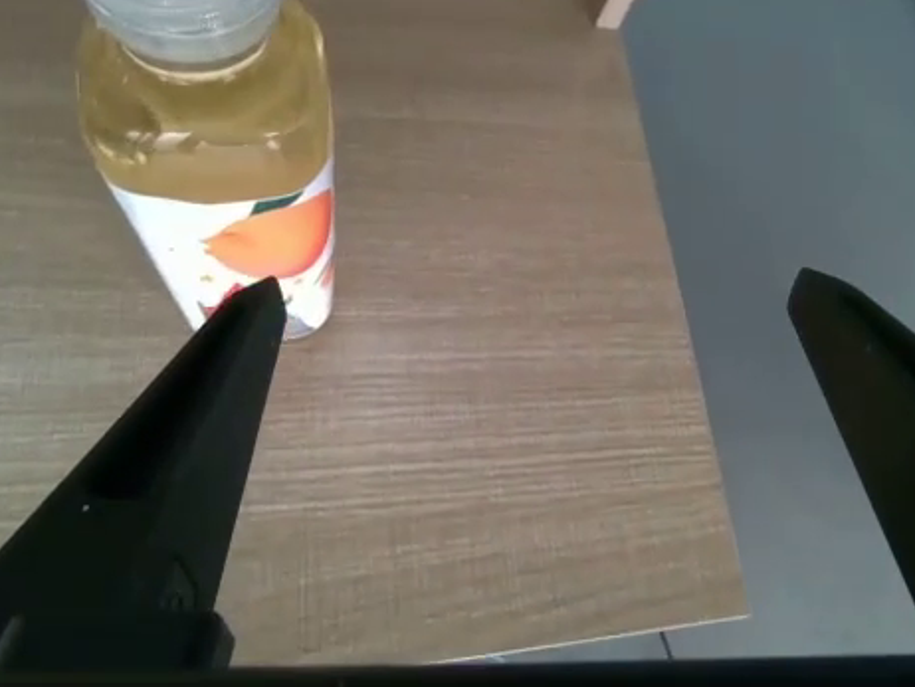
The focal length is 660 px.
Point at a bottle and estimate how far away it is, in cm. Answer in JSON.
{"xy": [201, 62], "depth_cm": 14.1}
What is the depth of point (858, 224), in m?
1.43
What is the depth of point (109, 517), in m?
0.07
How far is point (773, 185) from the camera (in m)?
1.42
